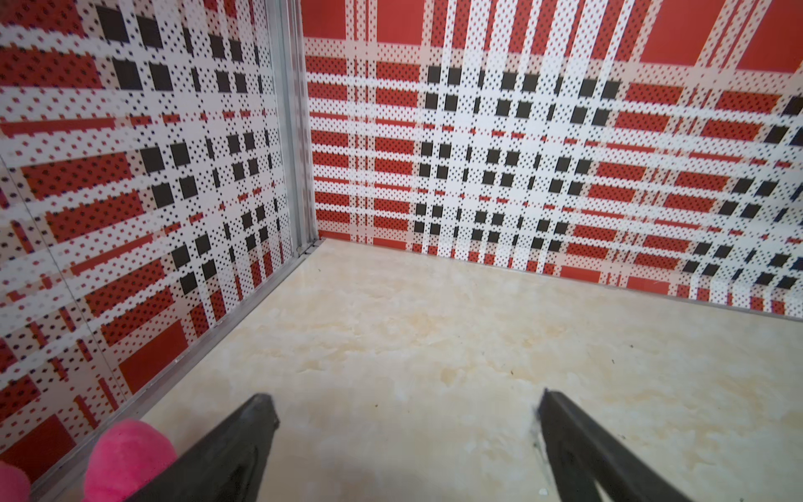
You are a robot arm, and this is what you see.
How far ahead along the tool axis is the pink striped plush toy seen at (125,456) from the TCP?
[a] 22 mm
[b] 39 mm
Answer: a
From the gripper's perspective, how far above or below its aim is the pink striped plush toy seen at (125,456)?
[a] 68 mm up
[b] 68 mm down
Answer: b
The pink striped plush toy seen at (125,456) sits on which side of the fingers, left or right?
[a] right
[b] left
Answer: b
